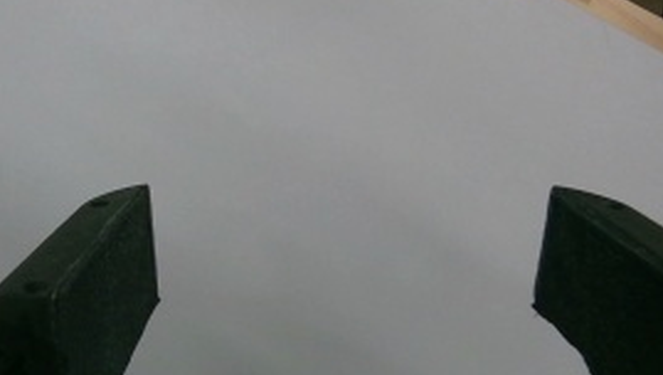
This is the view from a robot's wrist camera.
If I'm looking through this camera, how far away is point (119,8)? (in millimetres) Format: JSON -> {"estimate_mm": 210}
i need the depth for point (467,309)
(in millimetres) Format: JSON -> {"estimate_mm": 186}
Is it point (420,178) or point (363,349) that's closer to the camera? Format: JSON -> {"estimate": "point (363,349)"}
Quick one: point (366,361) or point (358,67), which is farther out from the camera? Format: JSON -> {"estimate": "point (358,67)"}
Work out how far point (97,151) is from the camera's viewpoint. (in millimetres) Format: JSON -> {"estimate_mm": 171}
